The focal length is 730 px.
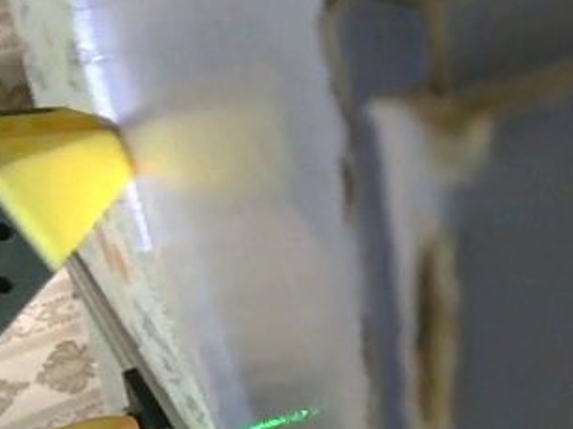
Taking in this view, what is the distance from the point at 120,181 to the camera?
23.7 cm

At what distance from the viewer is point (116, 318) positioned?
57.3 centimetres

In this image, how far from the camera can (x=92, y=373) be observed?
2.662 ft

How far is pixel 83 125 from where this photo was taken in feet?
0.772
